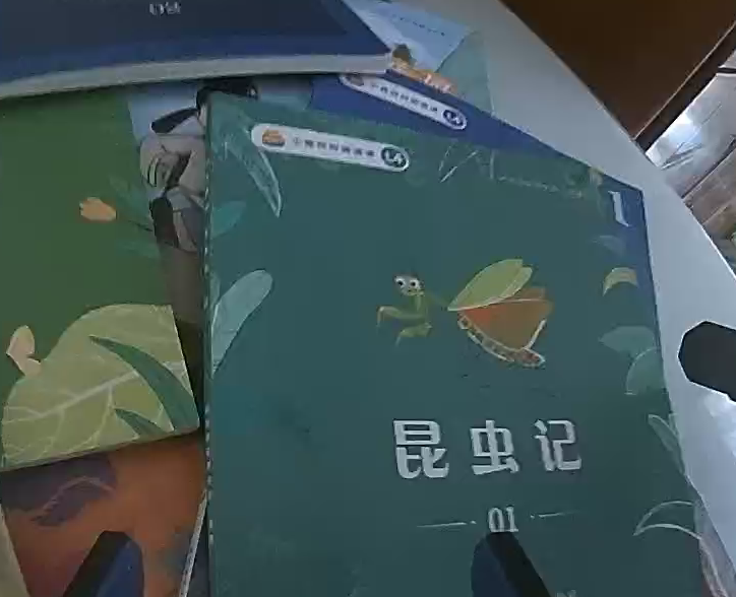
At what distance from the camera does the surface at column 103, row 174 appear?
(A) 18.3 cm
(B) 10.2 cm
(A) 18.3 cm
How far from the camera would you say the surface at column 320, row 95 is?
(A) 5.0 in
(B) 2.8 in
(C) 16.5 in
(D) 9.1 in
(D) 9.1 in
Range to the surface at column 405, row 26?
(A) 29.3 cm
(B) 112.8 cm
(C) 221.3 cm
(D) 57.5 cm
(A) 29.3 cm
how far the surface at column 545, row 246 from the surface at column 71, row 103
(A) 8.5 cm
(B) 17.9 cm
(B) 17.9 cm
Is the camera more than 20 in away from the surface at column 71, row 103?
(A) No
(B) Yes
(A) No
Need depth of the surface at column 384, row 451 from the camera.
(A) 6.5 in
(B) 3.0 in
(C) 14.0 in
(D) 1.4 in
(A) 6.5 in
